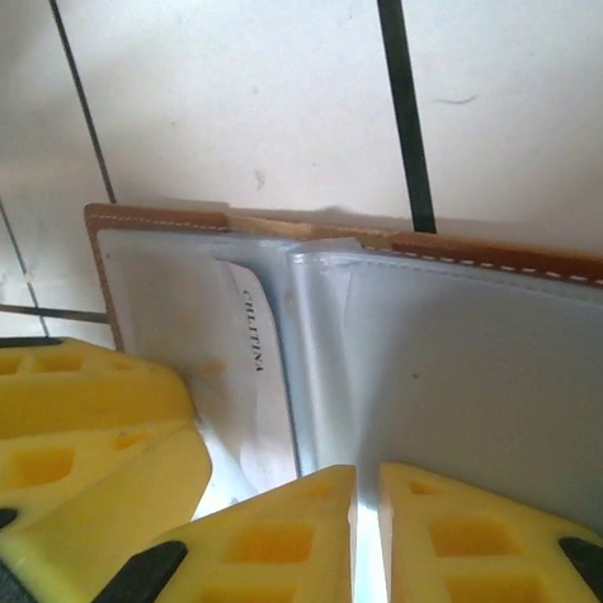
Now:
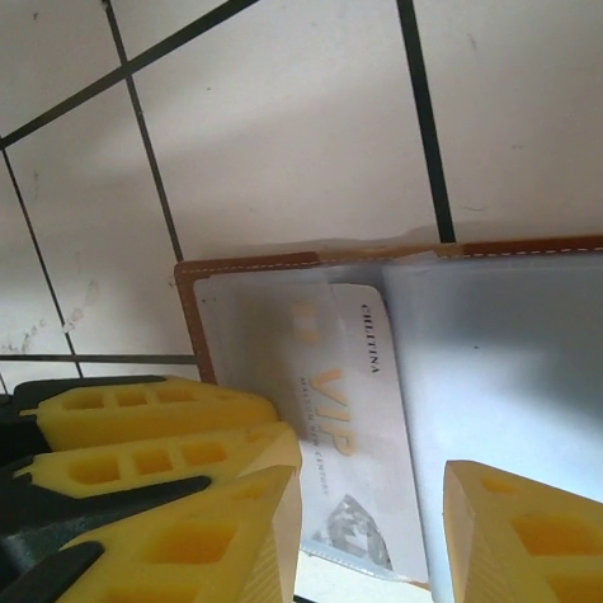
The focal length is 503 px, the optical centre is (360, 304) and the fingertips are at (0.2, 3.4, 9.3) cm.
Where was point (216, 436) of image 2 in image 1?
[71, 437]
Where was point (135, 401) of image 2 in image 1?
[2, 370]
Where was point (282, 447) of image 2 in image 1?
[165, 456]
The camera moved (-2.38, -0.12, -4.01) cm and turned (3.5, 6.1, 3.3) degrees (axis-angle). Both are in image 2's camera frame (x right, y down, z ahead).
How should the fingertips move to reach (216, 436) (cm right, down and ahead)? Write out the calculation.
Match in image 1: (71, 437)
Lens distortion: small
With the camera's turn undone = (71, 437) rotated by (-3.5, -6.1, -3.3) degrees = (-2, 501)
Disparity in x = -2 − 216 = -218 px
Pixels from centre = -2 − 360 = -362 px
Depth = (focal length × move right − pixels from centre × move ahead) / disparity = (503 × (-2.38) − (-362) × (-4.01)) / (-218) = (-1197.14 − 1451.62) / (-218) = -2648.76 / (-218) = 12.2 cm
Right of the camera = (x − centre x) × depth / focal length = (216 − 360) × 12.2 / 503 = -3.5 cm
Down from the camera = (y − centre y) × depth / focal length = (436 − 304) × 12.2 / 503 = 3.2 cm
From the fingertips = (right, down, depth) − fingertips = (-3.5, 3.2, 12.2) − (0.2, 3.4, 9.3) = (-3.7, -0.2, 2.9) cm
Between the fingers? no
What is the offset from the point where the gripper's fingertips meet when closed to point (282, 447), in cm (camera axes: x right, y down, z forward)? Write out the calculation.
Match in image 1: (165, 456)
Lens distortion: small
With the camera's turn undone = (165, 456) rotated by (-3.5, -6.1, -3.3) degrees = (106, 512)
Disparity in x = 106 − 282 = -176 px
Pixels from centre = 106 − 360 = -254 px
Depth = (focal length × move right − pixels from centre × move ahead) / disparity = (503 × (-2.38) − (-254) × (-4.01)) / (-176) = (-1197.14 − 1018.54) / (-176) = -2215.68 / (-176) = 12.6 cm
Right of the camera = (x − centre x) × depth / focal length = (282 − 360) × 12.6 / 503 = -2.0 cm
Down from the camera = (y − centre y) × depth / focal length = (447 − 304) × 12.6 / 503 = 3.6 cm
From the fingertips = (right, down, depth) − fingertips = (-2.0, 3.6, 12.6) − (0.2, 3.4, 9.3) = (-2.2, 0.2, 3.3) cm
Between the fingers? no
